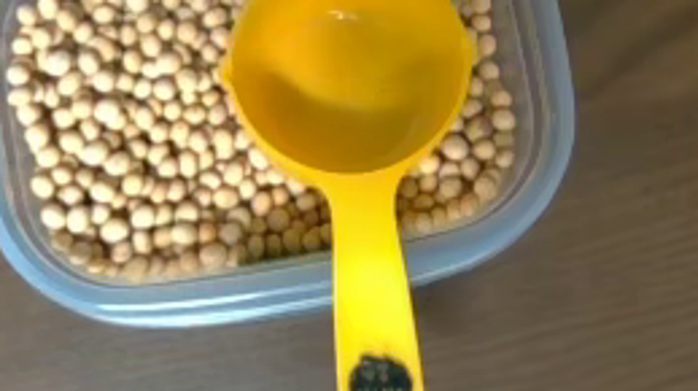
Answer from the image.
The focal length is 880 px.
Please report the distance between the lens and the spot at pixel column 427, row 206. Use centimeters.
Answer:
24.4
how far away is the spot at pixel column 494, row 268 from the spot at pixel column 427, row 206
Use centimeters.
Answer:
7.2
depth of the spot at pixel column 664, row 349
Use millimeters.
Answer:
306
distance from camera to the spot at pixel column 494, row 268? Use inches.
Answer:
12.1
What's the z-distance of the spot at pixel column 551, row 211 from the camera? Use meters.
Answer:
0.309
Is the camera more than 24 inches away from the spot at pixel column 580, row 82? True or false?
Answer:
False
